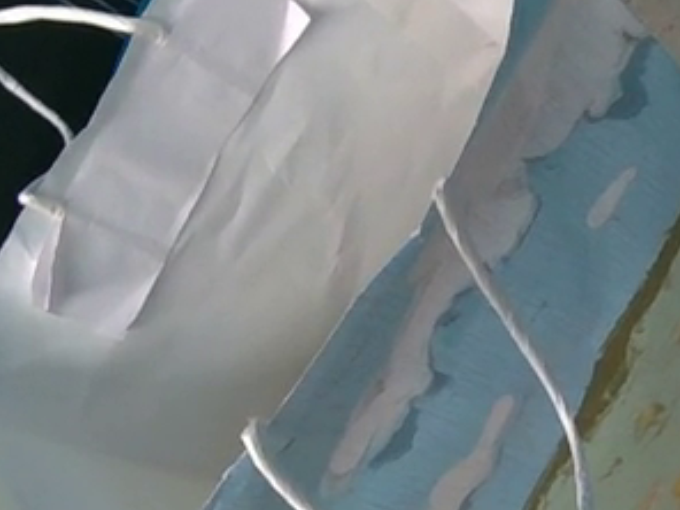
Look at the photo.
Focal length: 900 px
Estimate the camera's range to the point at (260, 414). 14.3 inches
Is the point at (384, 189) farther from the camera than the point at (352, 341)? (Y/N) Y
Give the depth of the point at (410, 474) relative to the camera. 9.8 inches
